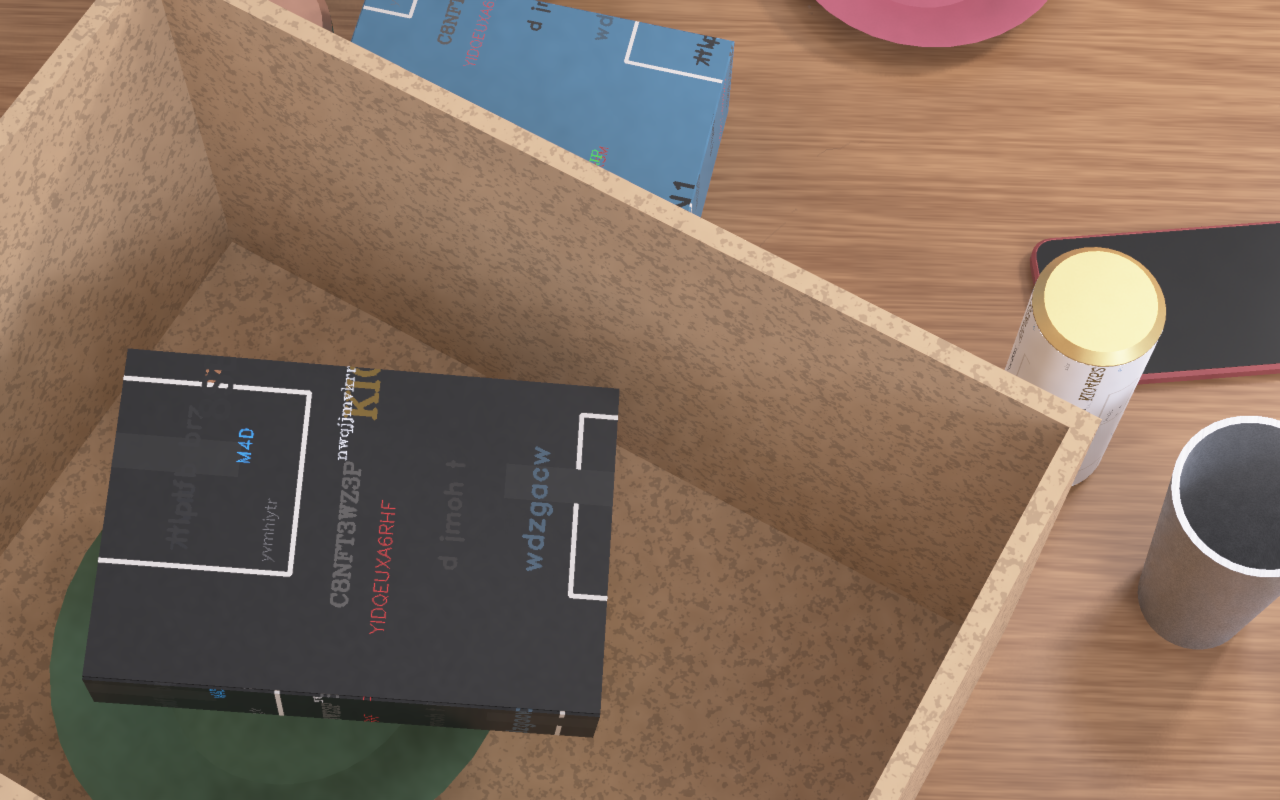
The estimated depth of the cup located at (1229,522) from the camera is 100.6 cm.
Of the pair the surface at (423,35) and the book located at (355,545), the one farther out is the surface at (423,35).
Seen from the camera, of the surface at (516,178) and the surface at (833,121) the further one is the surface at (833,121).
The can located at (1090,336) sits 92.9 cm from the camera.
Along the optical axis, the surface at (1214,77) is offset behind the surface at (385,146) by 22.1 cm.
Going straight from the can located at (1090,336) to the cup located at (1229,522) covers 13.1 cm.
